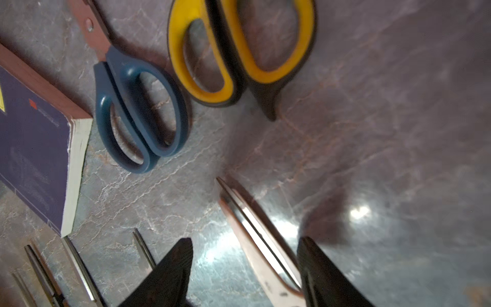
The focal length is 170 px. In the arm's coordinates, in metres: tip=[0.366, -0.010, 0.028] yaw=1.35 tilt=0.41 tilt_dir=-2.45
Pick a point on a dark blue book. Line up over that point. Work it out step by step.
Dark blue book: at (45, 125)
Where the gripper would land: (249, 237)
Offset right in the image ≈ -0.162 m
Offset up in the image ≈ 0.058 m
Image right, in the arm's axes = (cos(yaw), sin(yaw)) = (cos(1.35), sin(1.35)) = (0.219, 0.976)
Image up, in the arm's axes = (-sin(yaw), cos(yaw)) = (-0.976, 0.219)
Move = offset right · image right + offset up · image up = -0.162 · (0.219, 0.976) + 0.058 · (-0.976, 0.219) = (-0.092, -0.145) m
Target = tip + move = (0.366, -0.010) + (-0.092, -0.145) = (0.274, -0.155) m
Distance to move = √((-0.092)² + (-0.145)²) = 0.172 m
Lined up before the move (within 0.02 m)? 0.172 ≥ 0.02, so no
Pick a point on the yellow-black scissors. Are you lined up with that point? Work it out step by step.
Yellow-black scissors: at (241, 73)
Where the gripper would land: (249, 237)
Offset right in the image ≈ -0.004 m
Offset up in the image ≈ 0.085 m
Image right, in the arm's axes = (cos(yaw), sin(yaw)) = (cos(1.35), sin(1.35)) = (0.219, 0.976)
Image up, in the arm's axes = (-sin(yaw), cos(yaw)) = (-0.976, 0.219)
Move = offset right · image right + offset up · image up = -0.004 · (0.219, 0.976) + 0.085 · (-0.976, 0.219) = (-0.084, 0.015) m
Target = tip + move = (0.366, -0.010) + (-0.084, 0.015) = (0.282, 0.005) m
Distance to move = √((-0.084)² + 0.015²) = 0.085 m
Lined up (within 0.02 m)? 0.085 ≥ 0.02, so no
